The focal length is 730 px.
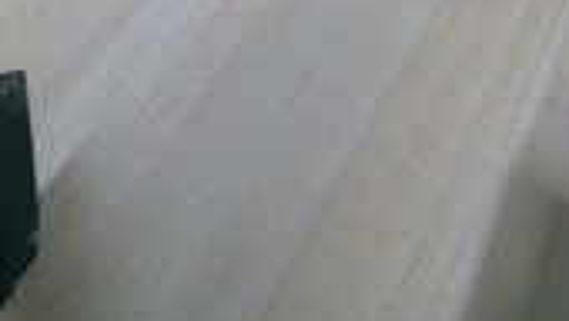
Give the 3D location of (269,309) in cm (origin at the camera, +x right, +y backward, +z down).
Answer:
(-0.2, -10.1, 2.0)

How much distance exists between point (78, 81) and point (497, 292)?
0.068 meters

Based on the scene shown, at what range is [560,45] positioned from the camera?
117 millimetres

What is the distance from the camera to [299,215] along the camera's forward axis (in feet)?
0.346

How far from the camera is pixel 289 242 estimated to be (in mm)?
104

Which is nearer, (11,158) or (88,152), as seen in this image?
(11,158)

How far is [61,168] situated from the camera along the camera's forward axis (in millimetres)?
106

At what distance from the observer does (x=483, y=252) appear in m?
0.105

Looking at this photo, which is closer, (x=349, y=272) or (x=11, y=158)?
(x=11, y=158)

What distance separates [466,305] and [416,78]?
3.5 centimetres

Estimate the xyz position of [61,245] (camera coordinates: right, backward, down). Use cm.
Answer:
(-3.1, -10.3, 1.2)

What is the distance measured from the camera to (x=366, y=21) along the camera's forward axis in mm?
117

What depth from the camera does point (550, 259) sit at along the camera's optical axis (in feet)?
0.343

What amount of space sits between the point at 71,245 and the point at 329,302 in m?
0.036

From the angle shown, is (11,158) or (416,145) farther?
(416,145)

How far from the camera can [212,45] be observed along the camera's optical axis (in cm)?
11.5

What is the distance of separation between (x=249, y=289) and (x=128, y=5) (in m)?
0.050

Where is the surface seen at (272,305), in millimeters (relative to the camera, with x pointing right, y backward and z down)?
(-2, -101, 19)

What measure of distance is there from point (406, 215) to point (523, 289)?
1.8 centimetres

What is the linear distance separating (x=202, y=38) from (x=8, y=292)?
5.1cm

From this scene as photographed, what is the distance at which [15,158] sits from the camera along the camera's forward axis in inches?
3.23
